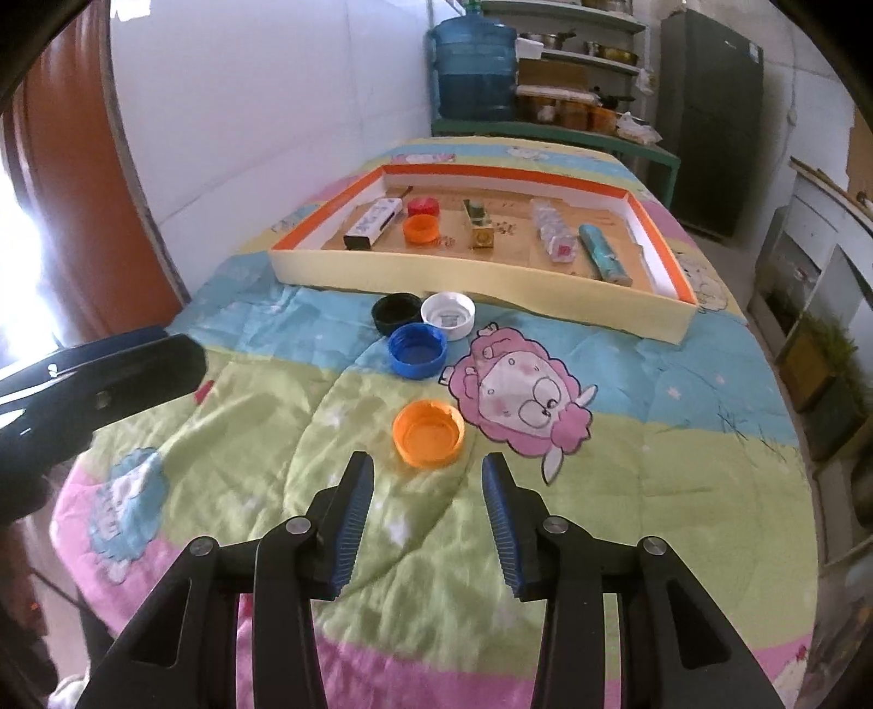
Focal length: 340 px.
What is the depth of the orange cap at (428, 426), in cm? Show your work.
Actual span ≈ 3.2 cm
Endpoints: (428, 398), (428, 470)
Span in the image = 470 − 398 = 72 px
Depth = focal length × actual span ÷ span in the image = 340 × 3.2 ÷ 72 = 15.1 cm
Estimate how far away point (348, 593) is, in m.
0.106
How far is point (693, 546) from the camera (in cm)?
10.0
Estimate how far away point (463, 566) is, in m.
0.112
